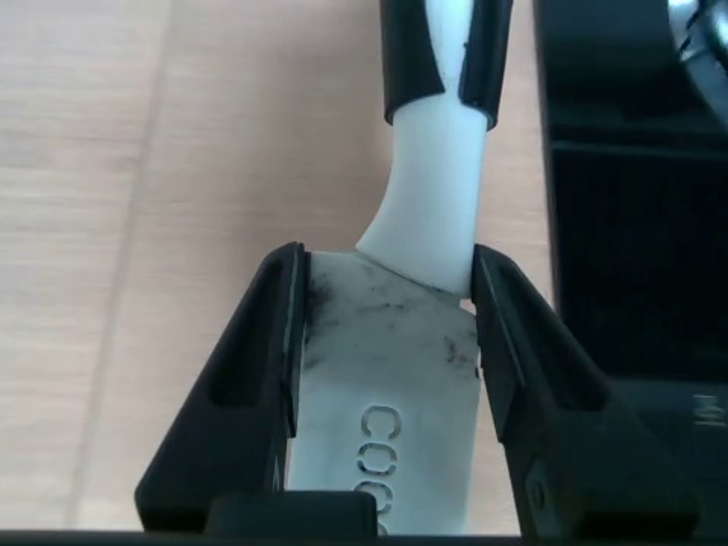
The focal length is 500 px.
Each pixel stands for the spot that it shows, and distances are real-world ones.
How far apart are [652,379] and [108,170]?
28.1cm

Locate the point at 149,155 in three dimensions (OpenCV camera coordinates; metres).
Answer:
(-0.113, -0.062, 0.256)

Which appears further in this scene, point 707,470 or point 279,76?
point 279,76

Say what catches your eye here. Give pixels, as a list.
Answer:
- knife (437,167)

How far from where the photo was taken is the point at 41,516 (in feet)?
0.636

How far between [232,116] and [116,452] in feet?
0.576

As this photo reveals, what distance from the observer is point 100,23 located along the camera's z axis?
0.286 meters

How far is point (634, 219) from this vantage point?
24.9cm

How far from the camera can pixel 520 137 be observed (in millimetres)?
266

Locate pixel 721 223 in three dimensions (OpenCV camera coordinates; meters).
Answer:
(0.178, -0.025, 0.249)

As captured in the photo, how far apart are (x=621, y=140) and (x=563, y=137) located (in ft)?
0.100

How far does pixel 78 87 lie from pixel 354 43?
158mm

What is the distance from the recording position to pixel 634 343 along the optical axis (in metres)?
0.228

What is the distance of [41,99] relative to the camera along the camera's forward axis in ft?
0.873

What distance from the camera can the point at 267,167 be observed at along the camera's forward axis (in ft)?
0.838

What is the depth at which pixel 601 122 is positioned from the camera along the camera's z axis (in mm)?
266
